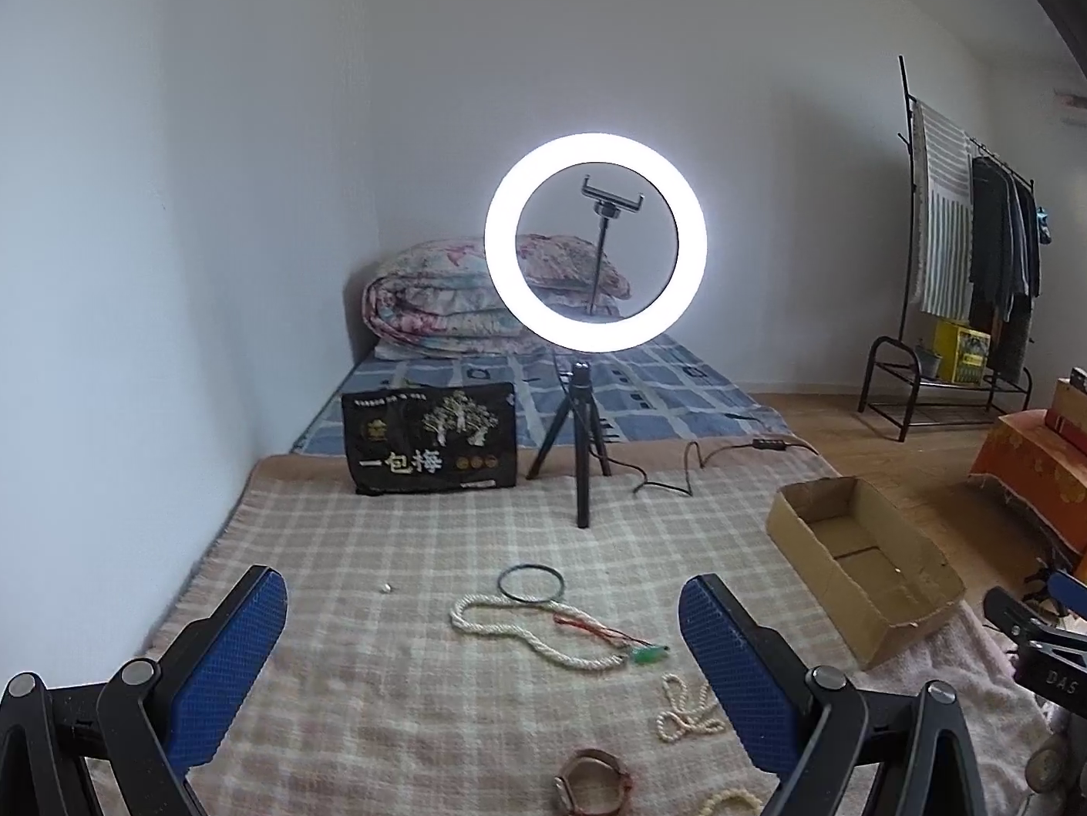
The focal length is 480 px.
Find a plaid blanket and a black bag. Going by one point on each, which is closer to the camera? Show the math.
Plaid blanket: at (398, 708), depth ≈ 35.0 cm
Black bag: at (430, 436), depth ≈ 63.9 cm
Comparison: 35.0 < 63.9
Answer: plaid blanket
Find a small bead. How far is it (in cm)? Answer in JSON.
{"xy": [386, 587], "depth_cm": 48.2}
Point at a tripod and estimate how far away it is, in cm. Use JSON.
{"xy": [582, 425], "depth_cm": 58.7}
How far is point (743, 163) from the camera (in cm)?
146.0
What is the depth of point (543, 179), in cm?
44.7
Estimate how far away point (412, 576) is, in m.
0.505
